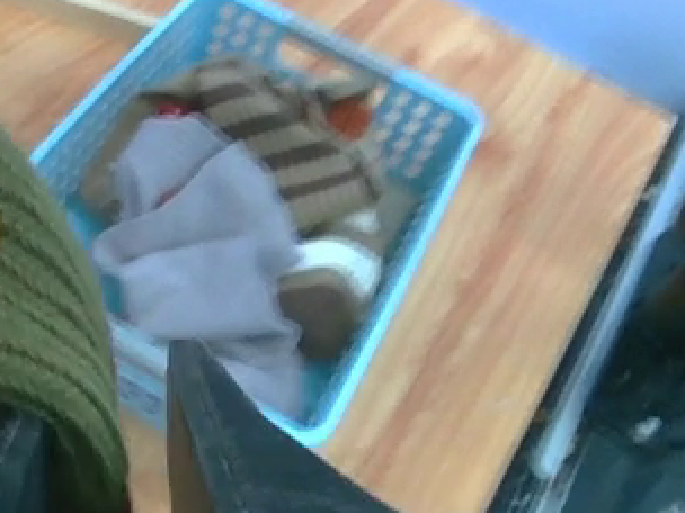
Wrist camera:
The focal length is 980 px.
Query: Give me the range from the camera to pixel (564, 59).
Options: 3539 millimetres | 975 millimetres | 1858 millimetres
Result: 975 millimetres
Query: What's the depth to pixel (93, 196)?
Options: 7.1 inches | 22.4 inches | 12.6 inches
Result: 22.4 inches
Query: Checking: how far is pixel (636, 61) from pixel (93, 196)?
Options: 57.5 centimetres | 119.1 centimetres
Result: 57.5 centimetres
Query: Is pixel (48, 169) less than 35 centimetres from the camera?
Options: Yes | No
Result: No
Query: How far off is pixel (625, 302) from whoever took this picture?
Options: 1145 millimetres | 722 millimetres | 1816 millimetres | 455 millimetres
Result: 722 millimetres
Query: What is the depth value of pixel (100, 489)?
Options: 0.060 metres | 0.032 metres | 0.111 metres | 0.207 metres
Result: 0.111 metres
